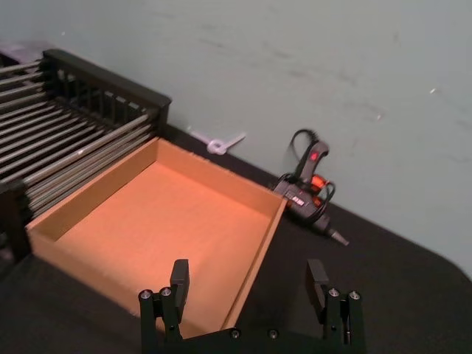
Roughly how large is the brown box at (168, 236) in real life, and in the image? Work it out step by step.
Real span ≈ 19.8 cm
Opposite edges: (76, 192), (254, 277)
Apparent span = √((254 - 76)² + (277 - 192)²) = 197 px
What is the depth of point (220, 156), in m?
0.47
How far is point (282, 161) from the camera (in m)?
0.45
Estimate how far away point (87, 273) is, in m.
0.25
